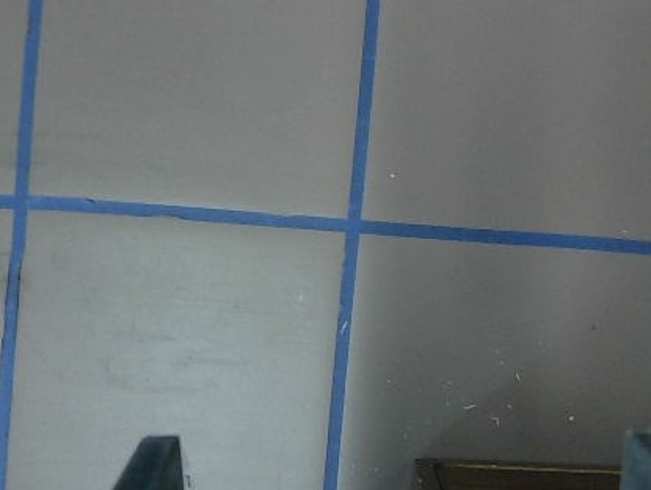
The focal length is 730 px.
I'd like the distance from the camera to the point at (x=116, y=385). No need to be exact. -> About 53 centimeters
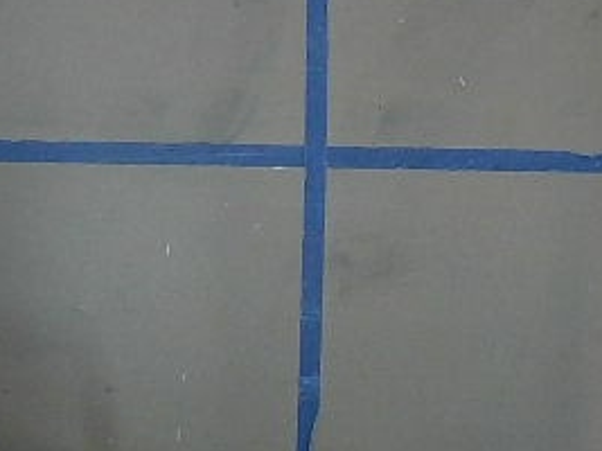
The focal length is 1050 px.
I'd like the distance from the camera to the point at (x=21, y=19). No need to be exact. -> About 47 centimeters
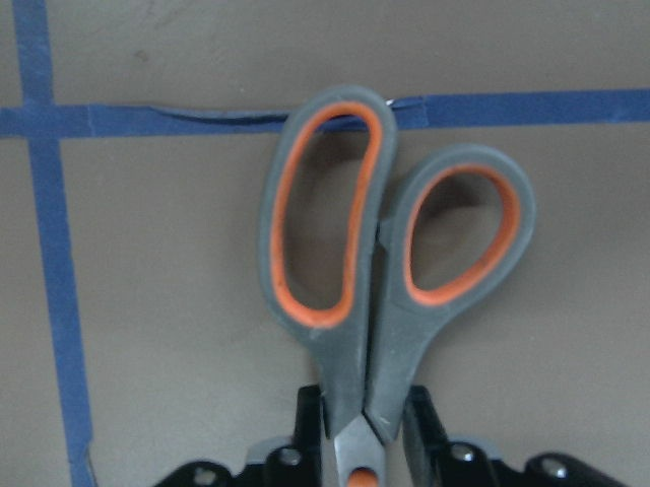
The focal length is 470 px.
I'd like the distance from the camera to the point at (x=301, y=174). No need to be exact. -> About 15 centimeters
